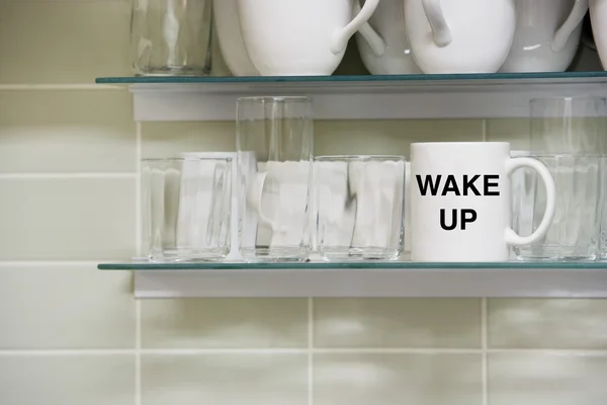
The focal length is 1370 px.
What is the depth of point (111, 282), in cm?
127.4
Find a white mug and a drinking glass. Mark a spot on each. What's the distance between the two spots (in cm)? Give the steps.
White mug: pixel (467, 201), depth ~ 111.7 cm
Drinking glass: pixel (273, 176), depth ~ 115.4 cm
Difference in the image plane ~ 16.1 cm
Depth difference = 115.4 - 111.7 = 3.7 cm
Distance = sqrt(difference in the image plane**2 + depth difference**2) = sqrt(16.1**2 + 3.7**2) = 16.5 cm
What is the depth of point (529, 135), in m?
1.235
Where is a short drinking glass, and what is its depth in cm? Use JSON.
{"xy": [359, 207], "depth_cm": 114.9}
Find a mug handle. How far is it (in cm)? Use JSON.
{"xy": [549, 200], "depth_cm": 112.5}
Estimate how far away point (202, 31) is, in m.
1.215
